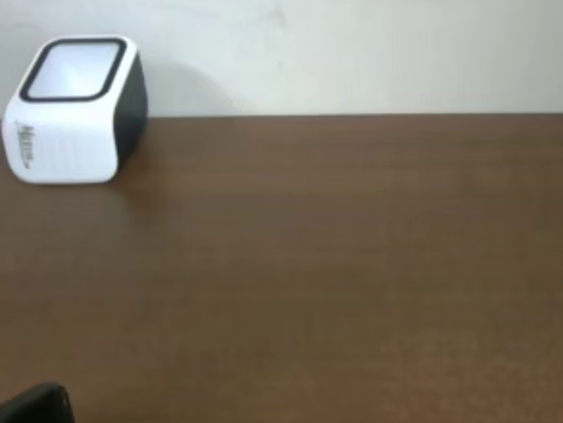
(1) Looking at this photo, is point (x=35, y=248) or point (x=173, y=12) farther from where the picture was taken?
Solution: point (x=173, y=12)
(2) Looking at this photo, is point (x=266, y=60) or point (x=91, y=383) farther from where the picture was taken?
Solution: point (x=266, y=60)
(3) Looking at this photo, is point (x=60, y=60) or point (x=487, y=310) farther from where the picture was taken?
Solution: point (x=60, y=60)
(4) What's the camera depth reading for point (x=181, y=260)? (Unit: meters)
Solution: 0.435
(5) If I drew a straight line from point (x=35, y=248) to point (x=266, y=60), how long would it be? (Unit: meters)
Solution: 0.275
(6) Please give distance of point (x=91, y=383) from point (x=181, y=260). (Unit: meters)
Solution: 0.110
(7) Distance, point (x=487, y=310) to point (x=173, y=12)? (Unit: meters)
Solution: 0.411
